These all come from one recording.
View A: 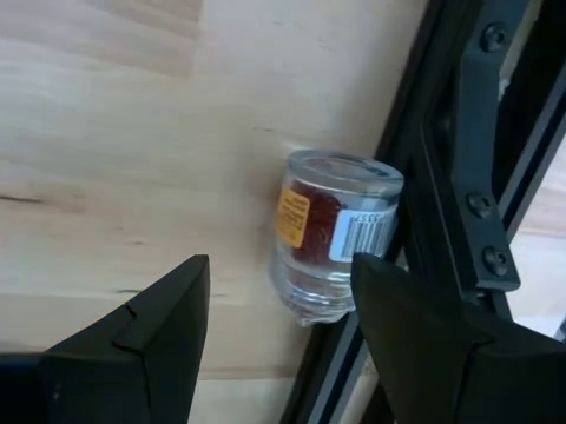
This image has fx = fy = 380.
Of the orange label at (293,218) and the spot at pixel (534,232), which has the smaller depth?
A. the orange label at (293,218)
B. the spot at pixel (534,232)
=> A
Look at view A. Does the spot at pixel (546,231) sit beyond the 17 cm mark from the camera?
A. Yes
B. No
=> A
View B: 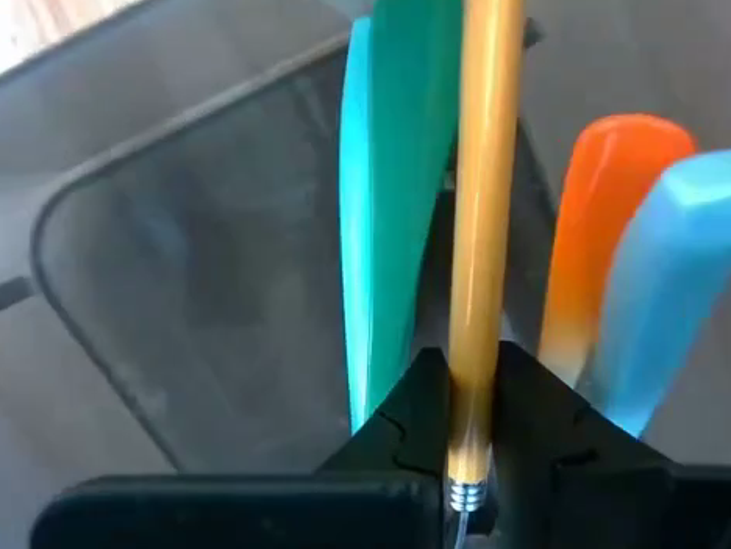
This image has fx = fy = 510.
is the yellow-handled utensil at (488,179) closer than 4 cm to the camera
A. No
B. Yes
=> A
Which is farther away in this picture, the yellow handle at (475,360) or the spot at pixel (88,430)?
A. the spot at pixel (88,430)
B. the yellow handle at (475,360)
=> A
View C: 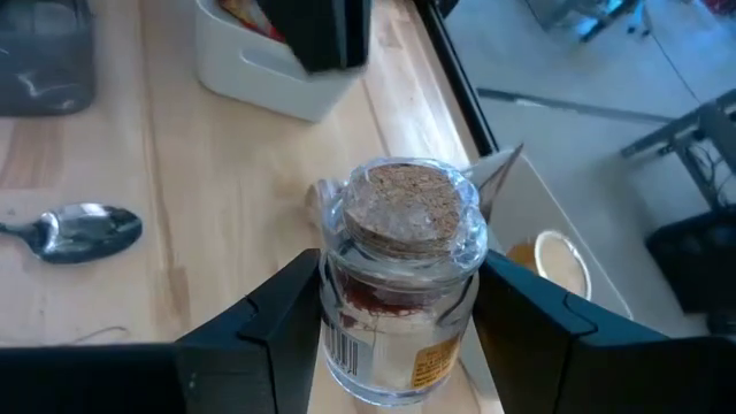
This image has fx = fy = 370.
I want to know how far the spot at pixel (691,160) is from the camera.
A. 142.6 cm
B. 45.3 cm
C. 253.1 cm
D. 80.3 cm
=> C
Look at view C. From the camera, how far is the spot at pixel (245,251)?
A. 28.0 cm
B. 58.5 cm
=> A
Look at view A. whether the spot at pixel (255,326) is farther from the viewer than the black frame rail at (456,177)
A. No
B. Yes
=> B
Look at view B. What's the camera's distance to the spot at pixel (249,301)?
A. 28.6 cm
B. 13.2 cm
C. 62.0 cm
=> B
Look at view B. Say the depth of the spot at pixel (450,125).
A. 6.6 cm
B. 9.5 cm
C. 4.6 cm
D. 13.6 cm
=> B
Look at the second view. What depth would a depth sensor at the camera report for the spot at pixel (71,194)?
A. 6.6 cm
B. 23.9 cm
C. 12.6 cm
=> C
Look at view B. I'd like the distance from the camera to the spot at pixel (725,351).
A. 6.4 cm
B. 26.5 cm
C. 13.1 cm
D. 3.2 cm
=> C
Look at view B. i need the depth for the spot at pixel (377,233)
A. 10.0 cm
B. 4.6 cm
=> A
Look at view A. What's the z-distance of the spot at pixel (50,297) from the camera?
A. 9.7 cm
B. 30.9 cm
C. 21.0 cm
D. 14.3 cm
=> D
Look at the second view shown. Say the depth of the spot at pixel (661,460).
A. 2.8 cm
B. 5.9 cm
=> B
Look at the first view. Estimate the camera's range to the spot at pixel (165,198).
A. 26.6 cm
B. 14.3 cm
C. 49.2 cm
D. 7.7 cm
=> B
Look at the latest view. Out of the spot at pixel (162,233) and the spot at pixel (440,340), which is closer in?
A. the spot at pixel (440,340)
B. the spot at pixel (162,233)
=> A
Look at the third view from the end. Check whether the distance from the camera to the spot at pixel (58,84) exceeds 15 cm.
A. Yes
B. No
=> B
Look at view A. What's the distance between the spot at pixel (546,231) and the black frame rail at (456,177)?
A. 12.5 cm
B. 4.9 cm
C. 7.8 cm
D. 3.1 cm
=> A
